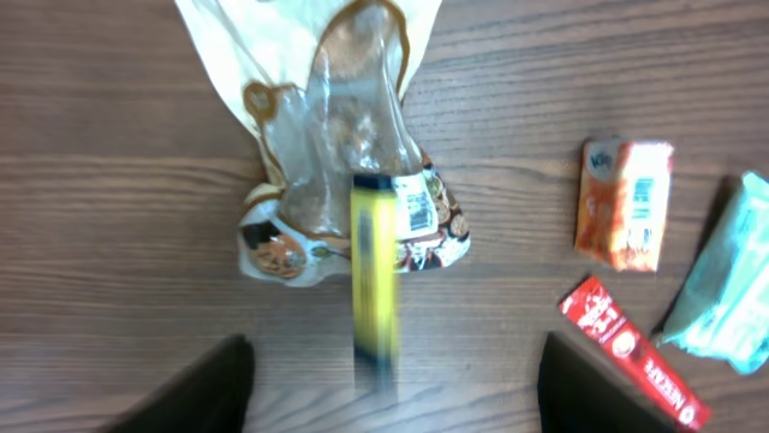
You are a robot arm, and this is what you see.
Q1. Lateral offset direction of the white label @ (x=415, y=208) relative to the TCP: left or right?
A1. right

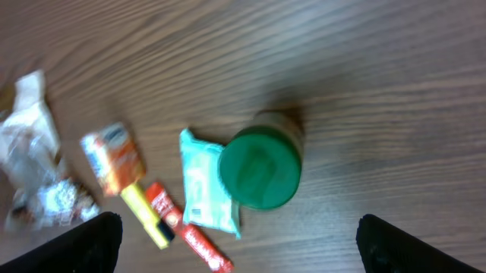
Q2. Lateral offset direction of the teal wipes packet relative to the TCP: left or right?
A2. left

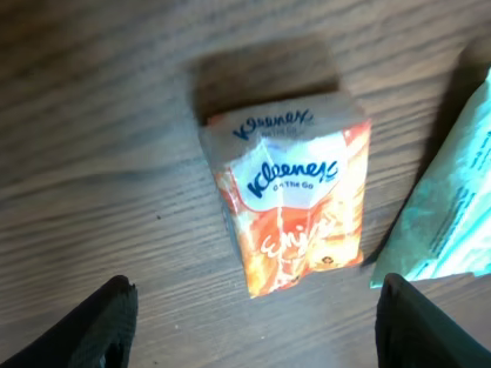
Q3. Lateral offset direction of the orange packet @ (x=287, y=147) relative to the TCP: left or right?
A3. right

